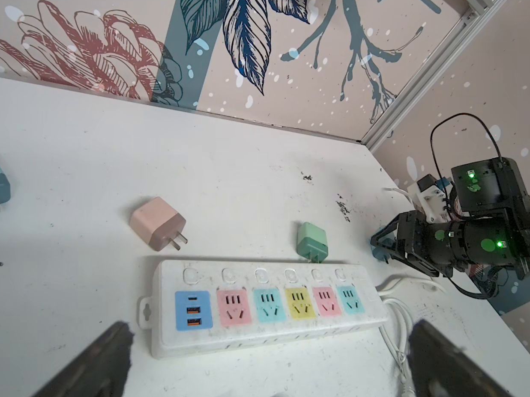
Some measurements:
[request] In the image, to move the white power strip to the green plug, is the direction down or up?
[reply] up
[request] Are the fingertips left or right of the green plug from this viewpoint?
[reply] left
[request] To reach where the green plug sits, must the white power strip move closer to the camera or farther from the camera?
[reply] farther
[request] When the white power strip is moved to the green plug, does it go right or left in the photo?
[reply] right
